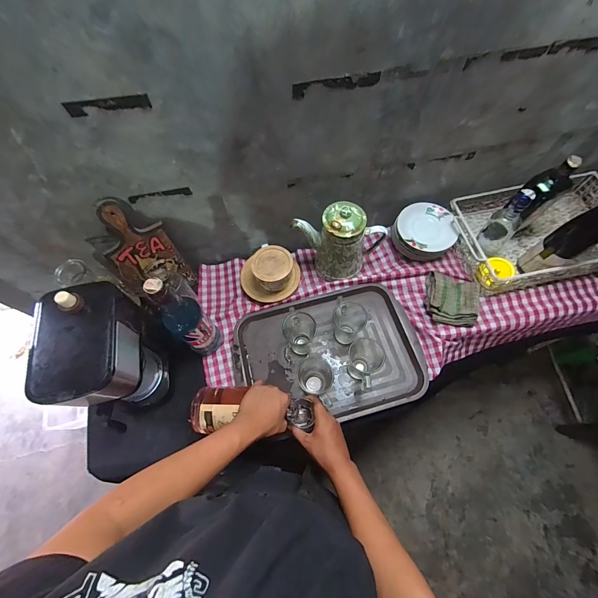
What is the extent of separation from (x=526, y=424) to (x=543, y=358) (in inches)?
12.16

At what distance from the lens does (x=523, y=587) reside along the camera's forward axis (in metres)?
1.119

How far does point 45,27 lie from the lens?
365 mm

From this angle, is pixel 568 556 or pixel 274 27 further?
pixel 568 556

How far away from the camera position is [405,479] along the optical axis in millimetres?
1247

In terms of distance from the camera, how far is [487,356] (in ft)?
4.295

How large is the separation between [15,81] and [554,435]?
1.966m

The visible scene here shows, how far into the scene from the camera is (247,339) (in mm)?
749

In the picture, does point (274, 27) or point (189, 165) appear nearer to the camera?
point (274, 27)

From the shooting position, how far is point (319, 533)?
0.326 meters

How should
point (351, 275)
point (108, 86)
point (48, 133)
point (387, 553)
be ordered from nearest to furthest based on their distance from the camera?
point (387, 553)
point (108, 86)
point (48, 133)
point (351, 275)

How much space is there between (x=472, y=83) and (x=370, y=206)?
313mm

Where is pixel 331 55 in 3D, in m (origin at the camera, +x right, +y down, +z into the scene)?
(0.049, -0.372, 0.453)

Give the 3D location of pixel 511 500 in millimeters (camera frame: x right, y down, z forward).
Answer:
(876, 832, 1226)

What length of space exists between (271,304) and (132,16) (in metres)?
0.557

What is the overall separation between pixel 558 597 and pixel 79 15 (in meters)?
2.040

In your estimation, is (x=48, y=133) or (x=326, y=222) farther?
(x=326, y=222)

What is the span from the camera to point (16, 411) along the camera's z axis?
137.9 cm

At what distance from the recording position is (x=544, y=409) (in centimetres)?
136.9

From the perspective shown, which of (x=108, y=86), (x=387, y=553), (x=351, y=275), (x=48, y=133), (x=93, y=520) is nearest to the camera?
(x=93, y=520)

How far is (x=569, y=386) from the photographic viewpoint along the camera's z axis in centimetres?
131.0

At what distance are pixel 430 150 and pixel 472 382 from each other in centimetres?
107.5

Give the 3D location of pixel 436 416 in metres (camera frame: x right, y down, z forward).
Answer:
(0.607, 0.521, 1.312)
